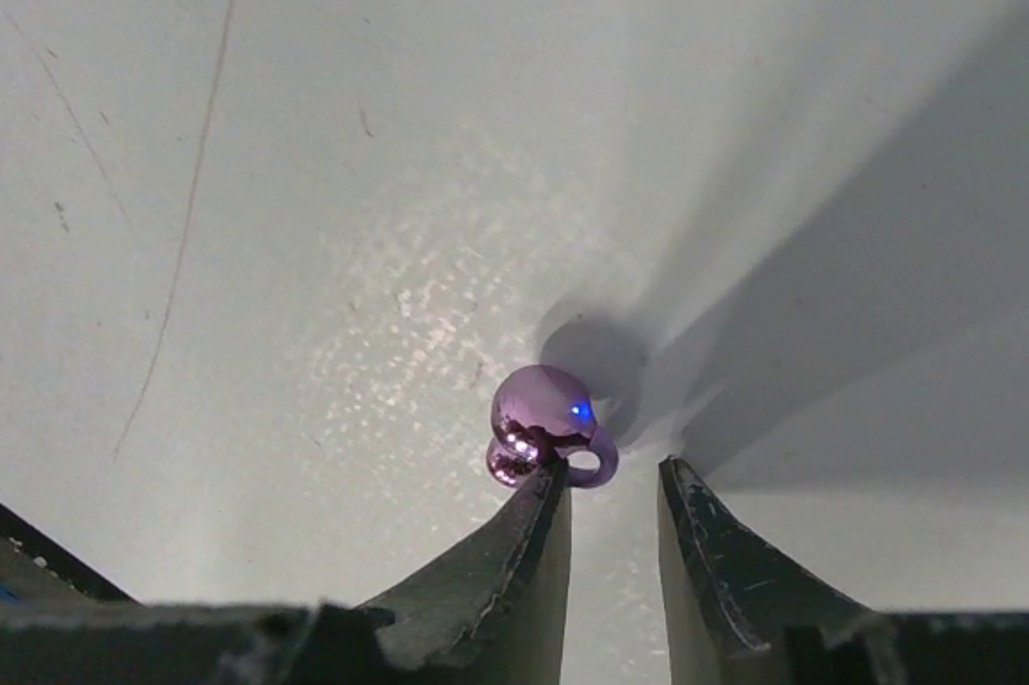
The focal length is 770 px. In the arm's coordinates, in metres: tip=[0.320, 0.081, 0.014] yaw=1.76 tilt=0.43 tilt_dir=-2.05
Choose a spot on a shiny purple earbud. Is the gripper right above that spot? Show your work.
Shiny purple earbud: pixel (545, 426)
Where the gripper would land: (616, 468)
Error right in the image ≈ -0.011 m
Error up in the image ≈ 0.014 m
Image right, in the arm's axes = (cos(yaw), sin(yaw)) = (cos(1.76), sin(1.76)) = (-0.188, 0.982)
Image up, in the arm's axes = (-sin(yaw), cos(yaw)) = (-0.982, -0.188)
Move = error right × image right + error up × image up = -0.011 × (-0.188, 0.982) + 0.014 × (-0.982, -0.188) = (-0.012, -0.013) m
Goal = tip + move = (0.320, 0.081) + (-0.012, -0.013) = (0.308, 0.068) m
Distance to move = √((-0.012)² + (-0.013)²) = 0.018 m
Lined up (within 0.02 m)? 0.018 < 0.02, so yes
